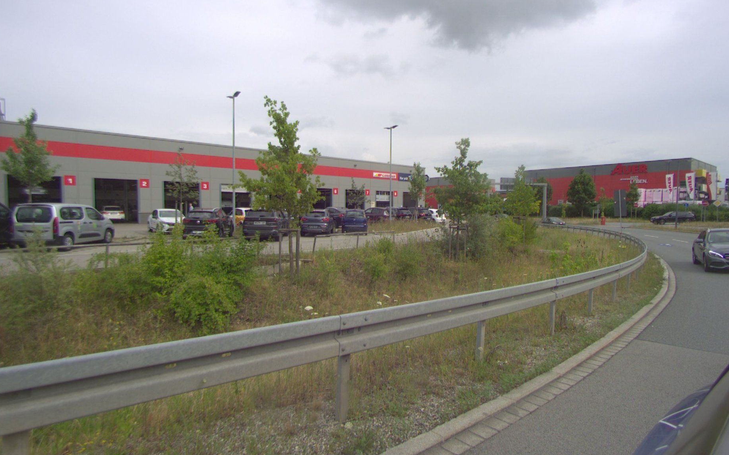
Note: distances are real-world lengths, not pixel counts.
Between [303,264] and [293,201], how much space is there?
2.92 metres

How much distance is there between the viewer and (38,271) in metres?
9.32

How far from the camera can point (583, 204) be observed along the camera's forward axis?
8049cm

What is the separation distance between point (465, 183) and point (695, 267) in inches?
366

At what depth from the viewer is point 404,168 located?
174 ft

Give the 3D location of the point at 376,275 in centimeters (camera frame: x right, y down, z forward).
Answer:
(46, 173, 1462)

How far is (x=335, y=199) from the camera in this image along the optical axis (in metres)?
45.5

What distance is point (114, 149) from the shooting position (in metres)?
30.8

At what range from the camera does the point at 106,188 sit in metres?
38.3

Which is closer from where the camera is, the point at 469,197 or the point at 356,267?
the point at 356,267

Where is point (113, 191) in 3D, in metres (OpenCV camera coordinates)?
(-25.39, -3.49, 39.23)

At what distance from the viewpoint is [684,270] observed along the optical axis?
14006 mm

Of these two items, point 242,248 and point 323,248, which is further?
point 323,248

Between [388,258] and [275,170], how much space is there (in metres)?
6.03

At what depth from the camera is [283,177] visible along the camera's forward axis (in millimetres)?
12238

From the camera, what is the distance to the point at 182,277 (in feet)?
38.5

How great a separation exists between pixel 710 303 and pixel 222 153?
118 feet

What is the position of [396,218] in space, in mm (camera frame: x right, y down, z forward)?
(2453, -672, 30143)

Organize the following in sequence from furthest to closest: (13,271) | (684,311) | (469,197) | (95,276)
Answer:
(469,197) > (95,276) > (13,271) > (684,311)

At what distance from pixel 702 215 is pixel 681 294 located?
63302 mm

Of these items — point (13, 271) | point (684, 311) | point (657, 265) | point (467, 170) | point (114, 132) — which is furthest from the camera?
point (114, 132)

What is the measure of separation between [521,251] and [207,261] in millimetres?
20257

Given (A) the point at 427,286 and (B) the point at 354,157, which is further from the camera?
(B) the point at 354,157
